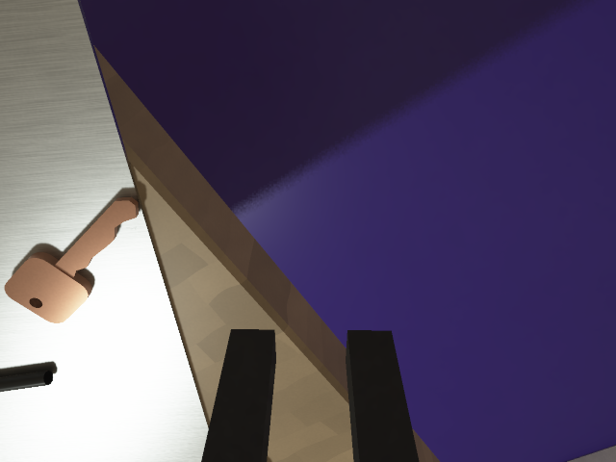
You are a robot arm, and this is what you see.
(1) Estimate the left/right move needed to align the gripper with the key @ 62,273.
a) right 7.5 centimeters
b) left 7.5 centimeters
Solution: b
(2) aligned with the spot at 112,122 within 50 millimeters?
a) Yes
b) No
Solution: b
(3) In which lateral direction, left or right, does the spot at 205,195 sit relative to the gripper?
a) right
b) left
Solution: b
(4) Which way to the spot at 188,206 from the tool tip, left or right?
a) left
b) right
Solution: a
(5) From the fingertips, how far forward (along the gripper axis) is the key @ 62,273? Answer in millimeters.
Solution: 15 millimeters
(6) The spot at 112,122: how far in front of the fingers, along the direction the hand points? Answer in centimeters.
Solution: 1.9 centimeters
